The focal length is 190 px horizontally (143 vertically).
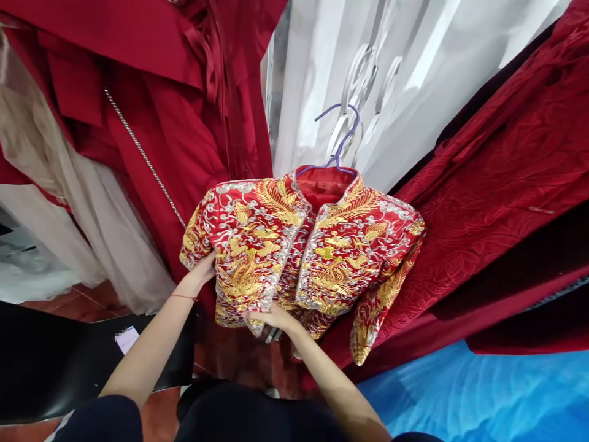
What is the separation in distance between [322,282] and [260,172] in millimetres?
456

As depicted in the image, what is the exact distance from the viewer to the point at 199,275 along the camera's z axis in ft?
1.348

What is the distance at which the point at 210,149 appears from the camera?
0.436 m

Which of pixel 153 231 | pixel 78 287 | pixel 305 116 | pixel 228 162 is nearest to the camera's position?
pixel 228 162

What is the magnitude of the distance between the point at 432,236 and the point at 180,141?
0.554 m

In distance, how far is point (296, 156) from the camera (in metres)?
0.643

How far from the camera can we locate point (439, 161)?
322mm

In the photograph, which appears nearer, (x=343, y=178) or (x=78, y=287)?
(x=343, y=178)

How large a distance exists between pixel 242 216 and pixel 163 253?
54.8cm

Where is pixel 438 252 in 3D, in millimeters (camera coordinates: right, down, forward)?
(243, 71, 342)

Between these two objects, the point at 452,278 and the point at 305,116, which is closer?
the point at 452,278

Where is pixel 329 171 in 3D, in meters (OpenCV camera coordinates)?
(0.058, -0.112, 0.332)

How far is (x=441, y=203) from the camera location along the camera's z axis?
342mm

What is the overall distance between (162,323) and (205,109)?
0.558m

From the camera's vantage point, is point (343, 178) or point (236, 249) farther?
point (236, 249)

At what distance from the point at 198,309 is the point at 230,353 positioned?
0.467 metres

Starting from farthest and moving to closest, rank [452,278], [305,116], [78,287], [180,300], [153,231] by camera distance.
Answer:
1. [78,287]
2. [153,231]
3. [305,116]
4. [180,300]
5. [452,278]

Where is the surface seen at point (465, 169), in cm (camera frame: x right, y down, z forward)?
(26.8, -10.8, 32.1)

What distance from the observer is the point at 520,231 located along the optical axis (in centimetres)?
24.9

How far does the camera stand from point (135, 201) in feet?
1.766

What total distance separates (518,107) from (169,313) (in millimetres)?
667

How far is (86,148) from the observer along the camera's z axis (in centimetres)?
41.9

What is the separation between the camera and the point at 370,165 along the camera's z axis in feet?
1.967
